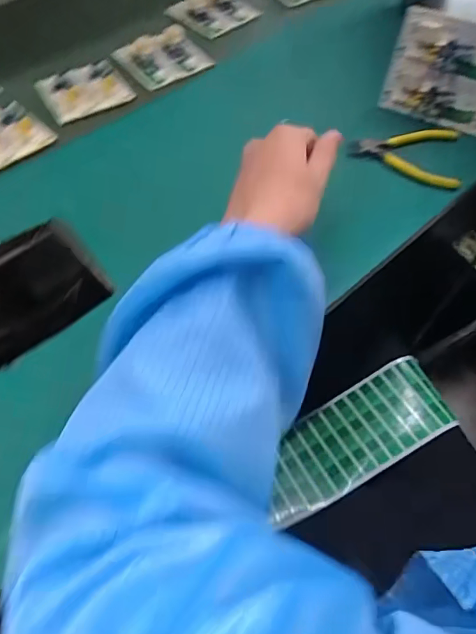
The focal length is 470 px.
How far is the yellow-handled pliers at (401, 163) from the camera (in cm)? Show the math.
Edge pixels: (353, 140), (455, 140)
Real size parallel to the image plane ≈ 11.3 cm
Size in pixels = 455 − 353 = 102 px
Depth = focal length × real size ÷ size in pixels = 470 × 11.3 ÷ 102 = 52.1 cm
